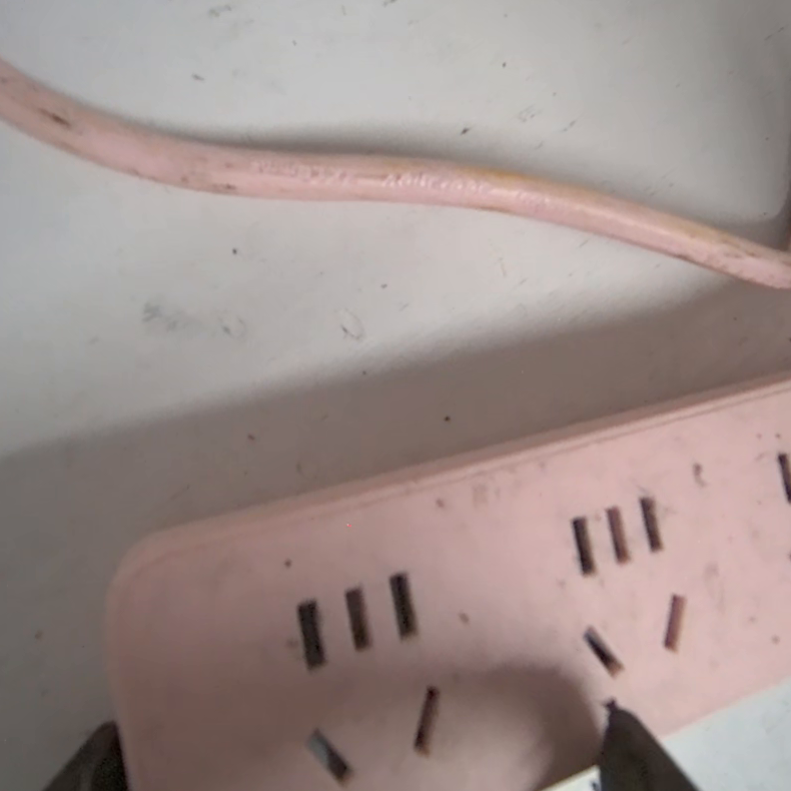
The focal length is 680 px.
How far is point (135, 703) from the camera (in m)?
0.078
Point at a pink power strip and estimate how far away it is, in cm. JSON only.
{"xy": [375, 649], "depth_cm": 8.7}
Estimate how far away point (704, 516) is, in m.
0.105
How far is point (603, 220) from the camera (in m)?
0.130
